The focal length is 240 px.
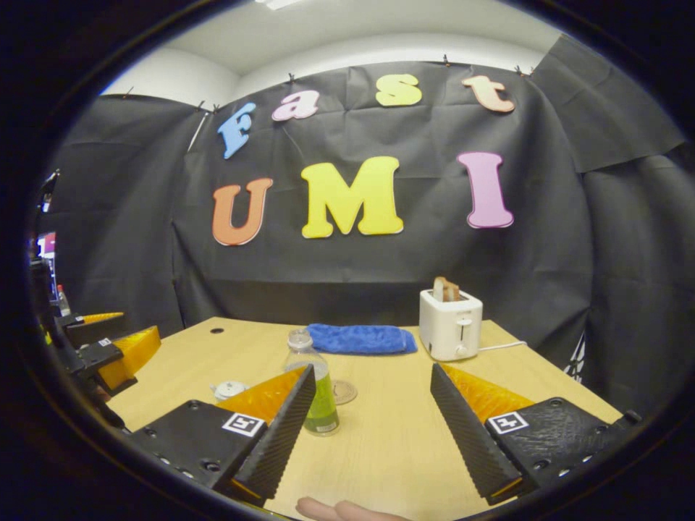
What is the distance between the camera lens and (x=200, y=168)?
1016 mm

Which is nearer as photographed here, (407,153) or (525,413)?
(525,413)

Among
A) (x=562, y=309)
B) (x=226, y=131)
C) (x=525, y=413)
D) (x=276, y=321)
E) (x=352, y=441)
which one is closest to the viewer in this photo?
(x=525, y=413)

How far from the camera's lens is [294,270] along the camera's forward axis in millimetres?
843

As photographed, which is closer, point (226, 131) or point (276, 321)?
point (276, 321)

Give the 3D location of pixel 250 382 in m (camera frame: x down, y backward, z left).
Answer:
(0.312, -0.430, 0.233)

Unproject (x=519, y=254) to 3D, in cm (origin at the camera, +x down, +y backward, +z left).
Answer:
(-2.7, -60.5, -55.7)

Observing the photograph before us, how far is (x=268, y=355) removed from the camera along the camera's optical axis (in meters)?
0.580

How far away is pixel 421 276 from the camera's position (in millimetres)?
715

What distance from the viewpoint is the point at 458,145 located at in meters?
0.670

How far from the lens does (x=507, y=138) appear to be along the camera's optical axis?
581mm

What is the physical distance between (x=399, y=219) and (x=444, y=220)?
0.146 meters

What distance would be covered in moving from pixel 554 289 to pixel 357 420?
769 mm

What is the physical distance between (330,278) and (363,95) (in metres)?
0.916

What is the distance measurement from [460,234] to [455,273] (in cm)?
14.2

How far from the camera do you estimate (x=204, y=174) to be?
39.59 inches

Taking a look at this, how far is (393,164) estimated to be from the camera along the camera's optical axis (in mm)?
747

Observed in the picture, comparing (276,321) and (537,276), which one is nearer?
(537,276)

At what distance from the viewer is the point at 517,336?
2.015 ft

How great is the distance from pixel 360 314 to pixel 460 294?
14.07 inches

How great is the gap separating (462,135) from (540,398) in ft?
3.071

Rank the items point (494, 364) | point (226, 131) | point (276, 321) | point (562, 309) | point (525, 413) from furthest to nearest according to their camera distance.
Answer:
1. point (226, 131)
2. point (276, 321)
3. point (562, 309)
4. point (494, 364)
5. point (525, 413)

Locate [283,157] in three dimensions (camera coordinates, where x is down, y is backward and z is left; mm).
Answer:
(-497, -876, 285)
